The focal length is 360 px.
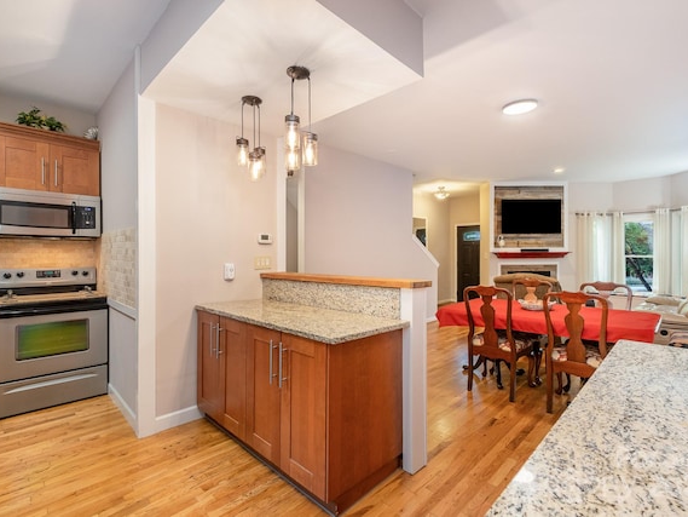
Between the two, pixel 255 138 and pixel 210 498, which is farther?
pixel 255 138

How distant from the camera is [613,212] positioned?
6498 mm

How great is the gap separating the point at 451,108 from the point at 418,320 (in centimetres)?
215

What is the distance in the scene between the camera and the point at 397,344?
2.06 meters

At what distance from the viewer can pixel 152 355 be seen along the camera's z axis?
2.62 metres

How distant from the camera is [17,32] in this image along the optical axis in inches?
94.3

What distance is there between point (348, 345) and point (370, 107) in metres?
2.37

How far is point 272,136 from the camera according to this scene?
10.7 feet

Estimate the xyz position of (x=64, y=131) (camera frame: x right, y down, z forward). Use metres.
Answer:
(-2.67, -1.21, 3.51)

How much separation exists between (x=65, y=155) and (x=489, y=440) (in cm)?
428

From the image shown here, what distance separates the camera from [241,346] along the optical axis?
232 centimetres

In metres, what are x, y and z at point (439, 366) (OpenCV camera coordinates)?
(1.08, 1.21, 4.00)

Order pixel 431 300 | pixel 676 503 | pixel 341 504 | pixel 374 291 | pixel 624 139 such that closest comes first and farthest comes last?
1. pixel 676 503
2. pixel 341 504
3. pixel 374 291
4. pixel 624 139
5. pixel 431 300

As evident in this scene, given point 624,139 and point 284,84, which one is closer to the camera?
point 284,84

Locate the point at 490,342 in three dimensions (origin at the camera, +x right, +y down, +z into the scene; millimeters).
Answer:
(1345, 765, 3242)

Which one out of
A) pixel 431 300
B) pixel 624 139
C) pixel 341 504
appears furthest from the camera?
pixel 431 300

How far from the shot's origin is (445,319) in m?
3.60

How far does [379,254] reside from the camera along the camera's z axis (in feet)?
17.1

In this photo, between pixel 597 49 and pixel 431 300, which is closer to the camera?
pixel 597 49

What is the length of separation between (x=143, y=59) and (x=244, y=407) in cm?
242

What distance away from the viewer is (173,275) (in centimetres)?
272

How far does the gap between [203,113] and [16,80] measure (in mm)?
1700

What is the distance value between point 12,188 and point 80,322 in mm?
1261
